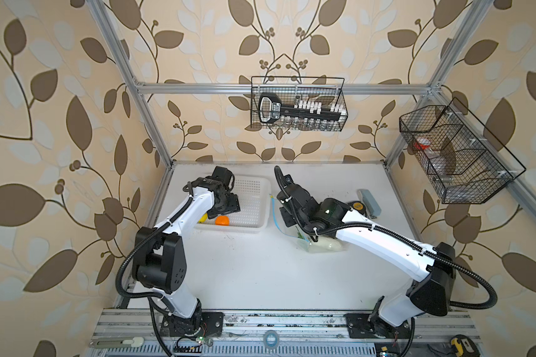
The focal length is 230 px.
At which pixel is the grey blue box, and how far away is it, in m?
(372, 205), 0.989 m
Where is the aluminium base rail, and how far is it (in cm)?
(308, 333), 74.5 cm
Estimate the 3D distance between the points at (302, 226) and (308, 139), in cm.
70.0
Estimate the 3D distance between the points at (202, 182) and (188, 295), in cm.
30.4
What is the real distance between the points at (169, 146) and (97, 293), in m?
0.709
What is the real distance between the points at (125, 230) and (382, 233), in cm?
89.7
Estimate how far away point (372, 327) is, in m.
0.733
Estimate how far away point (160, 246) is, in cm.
50.3
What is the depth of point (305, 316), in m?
0.785
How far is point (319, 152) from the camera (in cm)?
121.5
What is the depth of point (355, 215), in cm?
51.1
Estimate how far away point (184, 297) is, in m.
0.594
